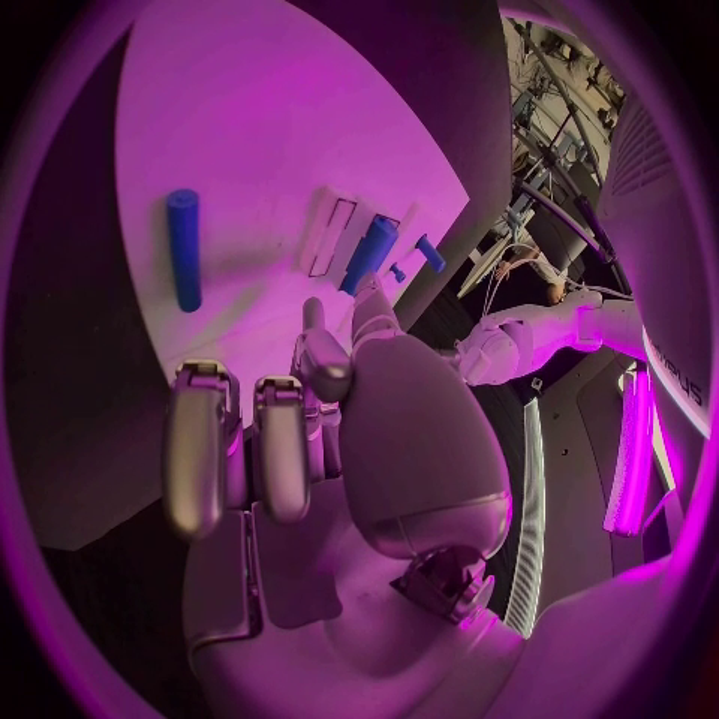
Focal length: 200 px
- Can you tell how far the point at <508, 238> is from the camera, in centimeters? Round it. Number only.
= 117
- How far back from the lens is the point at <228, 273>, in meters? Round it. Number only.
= 0.11
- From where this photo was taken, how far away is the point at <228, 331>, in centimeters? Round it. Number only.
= 14
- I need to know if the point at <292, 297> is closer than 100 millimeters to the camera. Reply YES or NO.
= NO
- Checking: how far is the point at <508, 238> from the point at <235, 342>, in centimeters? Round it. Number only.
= 179
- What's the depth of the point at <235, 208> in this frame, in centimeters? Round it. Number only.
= 8
